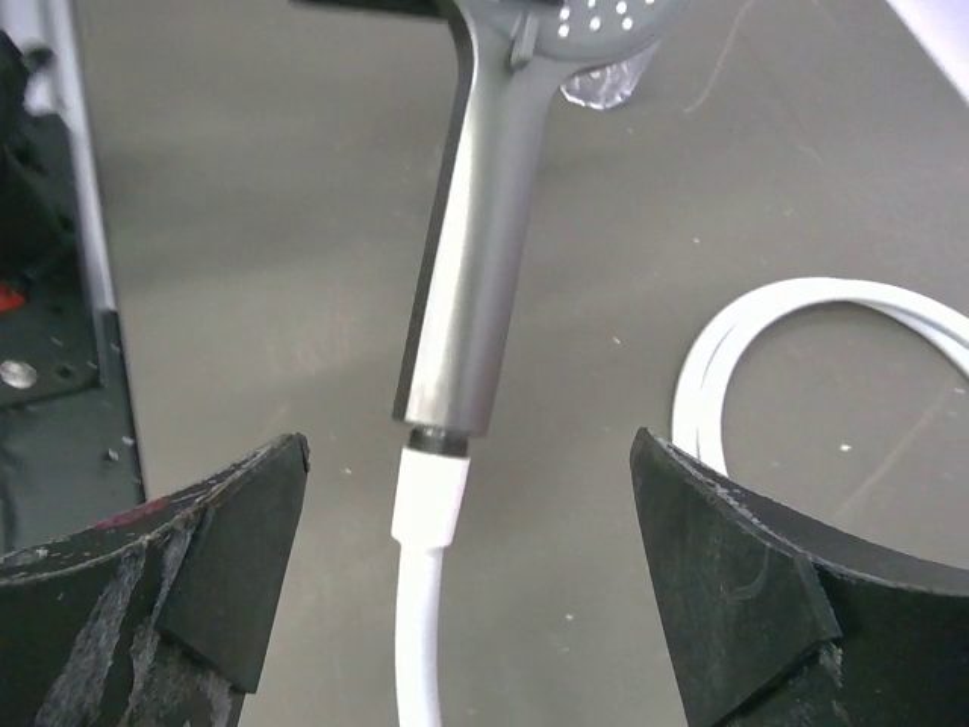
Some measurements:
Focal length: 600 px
Q: How far is the white hose located at (715, 355) in front of your fingers, counting only the gripper's forward direction? Round it.
A: 16 cm
Q: Based on this wrist cam shot, is the white hose located at (715, 355) left of where the TCP is now?
A: Nope
